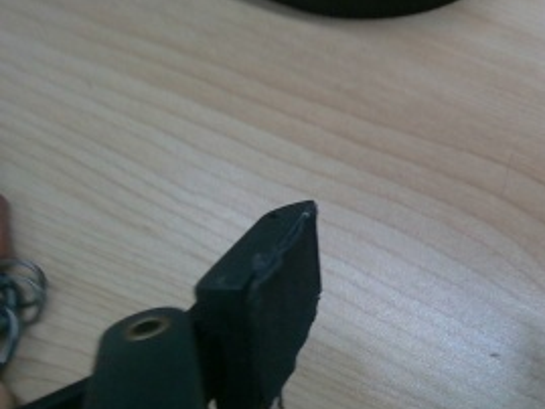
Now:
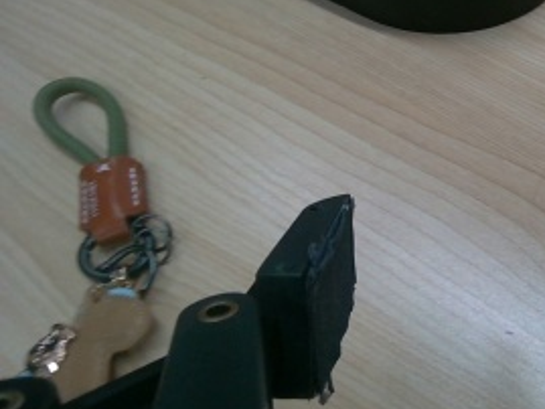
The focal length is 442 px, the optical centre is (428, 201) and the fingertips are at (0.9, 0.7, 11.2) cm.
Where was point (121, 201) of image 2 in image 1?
out of view
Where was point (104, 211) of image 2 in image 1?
out of view
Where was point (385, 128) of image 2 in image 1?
[321, 127]
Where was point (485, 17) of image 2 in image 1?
out of view
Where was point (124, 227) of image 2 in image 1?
out of view
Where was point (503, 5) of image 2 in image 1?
out of view
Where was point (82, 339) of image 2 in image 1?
out of view
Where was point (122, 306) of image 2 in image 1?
out of view
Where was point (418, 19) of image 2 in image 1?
[349, 4]
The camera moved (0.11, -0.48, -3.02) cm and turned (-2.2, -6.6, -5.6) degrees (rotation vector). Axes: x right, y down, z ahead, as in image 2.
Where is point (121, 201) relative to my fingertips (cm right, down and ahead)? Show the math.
In image 1: out of view, so can't triangulate
Depth ≈ 18.1 cm
Right of the camera = (x − centre x) × depth / focal length = (121 − 428) × 18.1 / 442 = -12.6 cm
Down from the camera = (y − centre y) × depth / focal length = (201 − 201) × 18.1 / 442 = 0.0 cm
Offset = (right, down, depth) − fingertips = (-12.6, 0.0, 18.1) − (0.9, 0.7, 11.2) = (-13.5, -0.7, 6.9) cm
Is that point where the fingertips would close? no
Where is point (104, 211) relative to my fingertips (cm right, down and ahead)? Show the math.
In image 1: out of view, so can't triangulate
Depth ≈ 17.8 cm
Right of the camera ≈ -13.2 cm
Down from the camera ≈ 0.4 cm
Offset = (right, down, depth) − fingertips = (-13.2, 0.4, 17.8) − (0.9, 0.7, 11.2) = (-14.1, -0.3, 6.6) cm
Is that point where the fingertips would close? no
